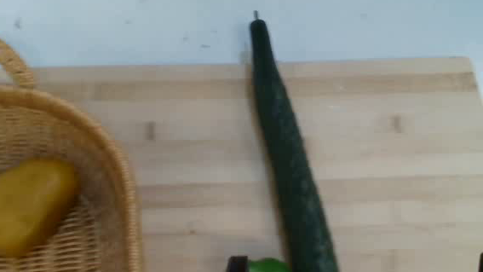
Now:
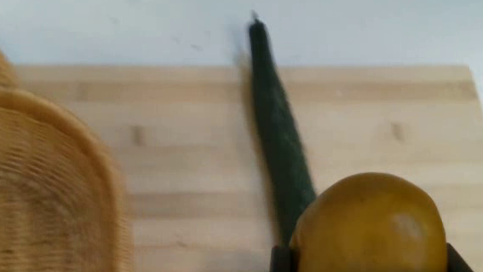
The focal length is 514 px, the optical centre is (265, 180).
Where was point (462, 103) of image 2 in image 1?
[462, 94]
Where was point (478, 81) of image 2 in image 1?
[479, 72]
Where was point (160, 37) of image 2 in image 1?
[173, 39]
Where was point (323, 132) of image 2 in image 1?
[324, 125]
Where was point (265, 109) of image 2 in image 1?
[268, 105]
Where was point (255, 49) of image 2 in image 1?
[260, 48]
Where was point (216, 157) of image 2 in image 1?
[224, 150]
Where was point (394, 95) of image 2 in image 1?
[395, 88]
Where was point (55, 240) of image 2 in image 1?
[78, 228]
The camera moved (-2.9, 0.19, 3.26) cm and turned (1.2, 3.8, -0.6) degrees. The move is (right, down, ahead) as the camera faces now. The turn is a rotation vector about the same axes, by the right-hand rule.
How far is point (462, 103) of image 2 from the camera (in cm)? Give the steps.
In image 1: (462, 94)
Lens distortion: small
With the camera's turn undone = (462, 94) rotated by (-1.2, -3.8, 0.6) degrees = (424, 109)
Parallax in x = 424 − 462 = -38 px
Pixels from centre = 424 − 265 = 159 px
Depth = (focal length × move right − pixels from centre × move ahead) / parallax = (514 × (-2.9) − 159 × 3.26) / (-38) = (-1490.6 − 518.34) / (-38) = -2008.94 / (-38) = 52.9 cm
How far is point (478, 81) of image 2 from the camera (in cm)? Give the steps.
In image 1: (479, 72)
Lens distortion: small
With the camera's turn undone = (479, 72) rotated by (-1.2, -3.8, 0.6) degrees = (440, 88)
Parallax in x = 440 − 478 = -38 px
Pixels from centre = 440 − 265 = 175 px
Depth = (focal length × move right − pixels from centre × move ahead) / parallax = (514 × (-2.9) − 175 × 3.26) / (-38) = (-1490.6 − 570.5) / (-38) = -2061.1 / (-38) = 54.2 cm
